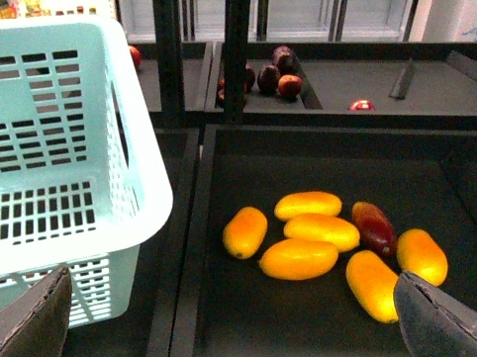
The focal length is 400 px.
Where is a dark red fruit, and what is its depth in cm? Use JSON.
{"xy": [375, 226], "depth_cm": 64.7}
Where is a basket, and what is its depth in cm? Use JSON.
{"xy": [12, 151], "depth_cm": 45.3}
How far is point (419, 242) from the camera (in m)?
0.61
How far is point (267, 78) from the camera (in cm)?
124.6
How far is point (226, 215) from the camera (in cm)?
74.5
